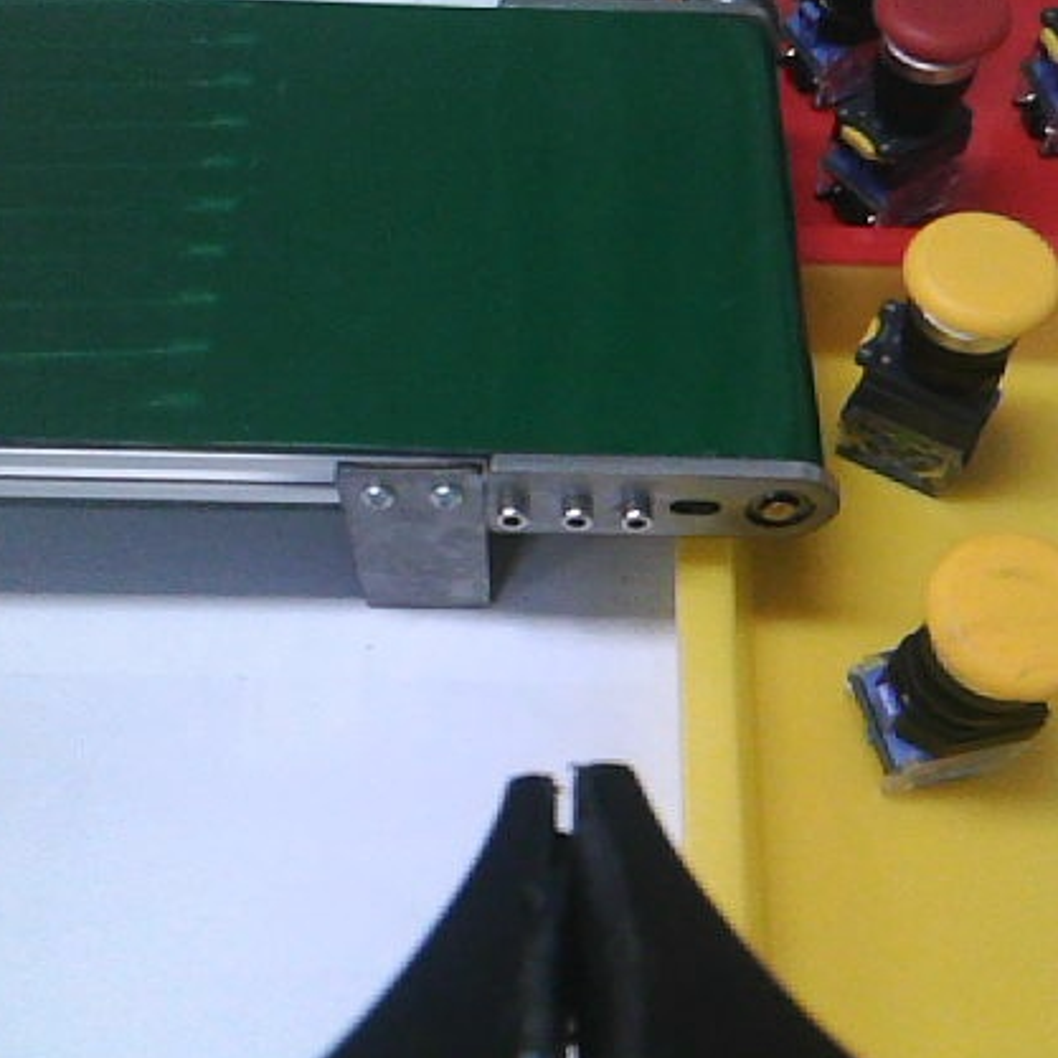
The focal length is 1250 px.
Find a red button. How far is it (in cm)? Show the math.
Pixel: (942, 11)
Edges: (876, 13), (1008, 13)
Apparent span = 1008 - 876 = 132 px
Physical span ~ 3.6 cm
Distance from the camera = focal length * physical span / apparent span = 1250 * 3.6 / 132 = 34.1 cm
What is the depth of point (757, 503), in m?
0.29
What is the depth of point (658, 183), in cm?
32.3
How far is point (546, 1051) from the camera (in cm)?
7.3
